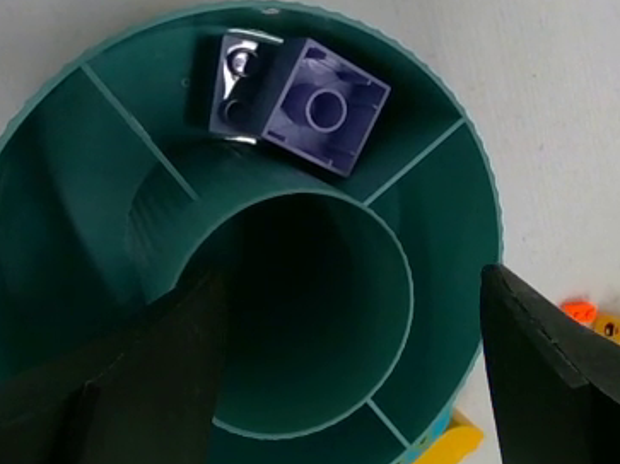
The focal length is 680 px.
the point at (400,382) distance from viewpoint (cm): 22.9
the point at (578,246) distance from viewpoint (cm): 33.6
the point at (243,147) distance from viewpoint (cm): 21.4
the point at (480,159) distance from viewpoint (cm): 19.7
the point at (424,150) distance from viewpoint (cm): 19.4
the point at (424,243) distance from viewpoint (cm): 24.0
